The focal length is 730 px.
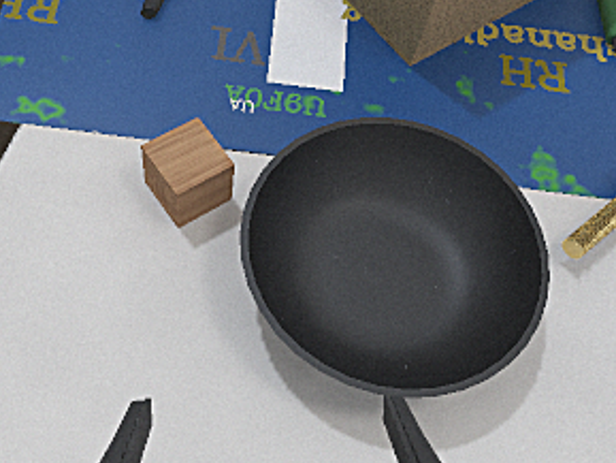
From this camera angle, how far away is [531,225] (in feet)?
0.946

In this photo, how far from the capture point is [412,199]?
31.4 cm

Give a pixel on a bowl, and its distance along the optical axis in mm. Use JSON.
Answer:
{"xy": [395, 257], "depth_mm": 304}

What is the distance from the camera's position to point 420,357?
28.0 centimetres

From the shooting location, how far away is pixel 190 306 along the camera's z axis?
28.5cm

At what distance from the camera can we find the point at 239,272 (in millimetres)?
295

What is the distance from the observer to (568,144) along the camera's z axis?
35.0 cm

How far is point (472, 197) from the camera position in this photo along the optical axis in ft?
1.006

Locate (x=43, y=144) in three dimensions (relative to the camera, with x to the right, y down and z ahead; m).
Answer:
(-0.114, -0.038, 0.311)

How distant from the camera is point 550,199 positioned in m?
0.334

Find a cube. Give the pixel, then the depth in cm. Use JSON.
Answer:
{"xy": [188, 171], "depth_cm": 28.3}
